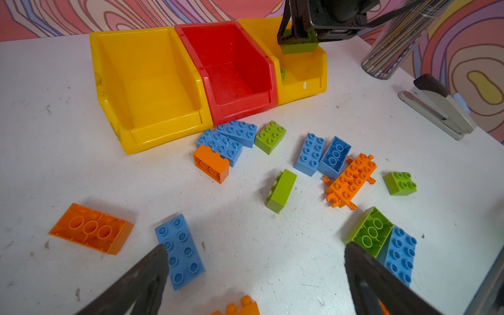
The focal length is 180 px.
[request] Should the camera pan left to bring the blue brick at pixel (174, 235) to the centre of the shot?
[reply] yes
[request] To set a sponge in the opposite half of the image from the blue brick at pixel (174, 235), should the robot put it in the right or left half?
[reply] right
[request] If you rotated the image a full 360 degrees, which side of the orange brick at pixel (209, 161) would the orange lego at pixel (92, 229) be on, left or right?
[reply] left
